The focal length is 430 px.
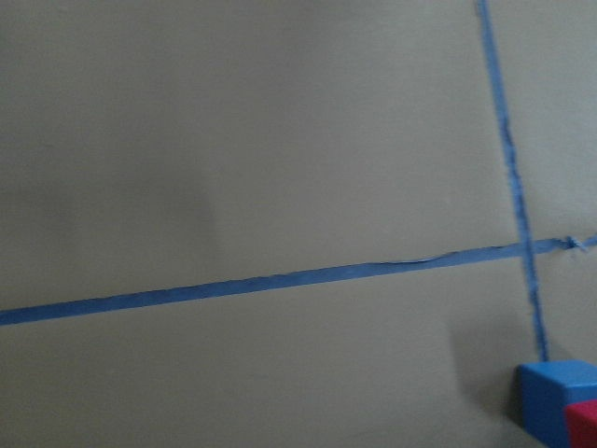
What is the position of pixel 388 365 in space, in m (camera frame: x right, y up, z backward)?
(0.063, -0.098, -0.303)

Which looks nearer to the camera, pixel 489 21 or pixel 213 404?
pixel 213 404

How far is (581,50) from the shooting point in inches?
12.63

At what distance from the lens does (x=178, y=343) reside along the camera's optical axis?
289mm

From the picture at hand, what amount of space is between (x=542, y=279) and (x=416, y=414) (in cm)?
13.4

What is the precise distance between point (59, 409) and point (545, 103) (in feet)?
1.309

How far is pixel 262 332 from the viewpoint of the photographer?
0.294 m

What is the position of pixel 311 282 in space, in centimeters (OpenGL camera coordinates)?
(0.9, -3.9, -29.8)

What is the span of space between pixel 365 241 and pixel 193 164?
0.129 metres

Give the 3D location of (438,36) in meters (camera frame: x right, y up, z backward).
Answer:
(0.101, 0.136, -0.311)

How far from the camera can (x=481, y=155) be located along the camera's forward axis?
31.2 centimetres

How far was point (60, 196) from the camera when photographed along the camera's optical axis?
283 millimetres

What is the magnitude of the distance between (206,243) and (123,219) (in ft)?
0.185

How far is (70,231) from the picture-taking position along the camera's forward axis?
284 mm

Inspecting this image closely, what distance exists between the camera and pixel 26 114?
11.14 inches

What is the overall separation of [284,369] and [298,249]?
82mm

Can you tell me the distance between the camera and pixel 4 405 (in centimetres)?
27.8

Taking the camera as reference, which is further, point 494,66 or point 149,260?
point 494,66

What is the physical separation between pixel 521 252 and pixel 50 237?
326 mm

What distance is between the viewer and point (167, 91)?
0.955 feet
